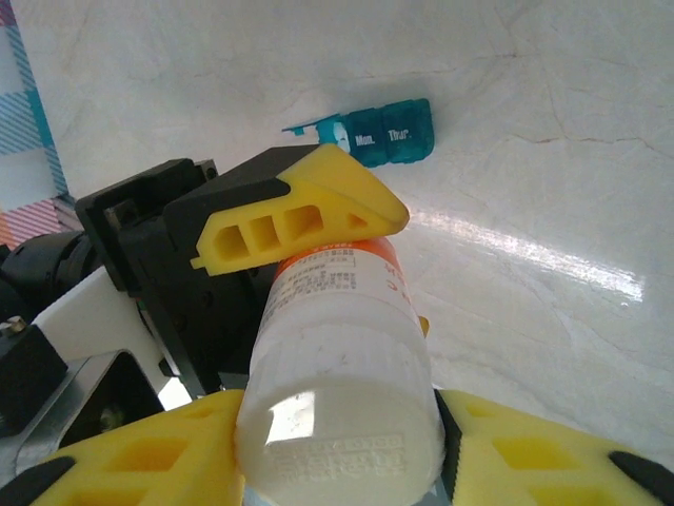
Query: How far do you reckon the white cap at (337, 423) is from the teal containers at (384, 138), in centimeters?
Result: 24.1 centimeters
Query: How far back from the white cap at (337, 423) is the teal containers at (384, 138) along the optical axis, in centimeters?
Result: 21.2 centimeters
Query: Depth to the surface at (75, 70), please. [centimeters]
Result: 50.5 centimeters
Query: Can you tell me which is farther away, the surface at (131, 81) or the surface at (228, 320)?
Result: the surface at (131, 81)
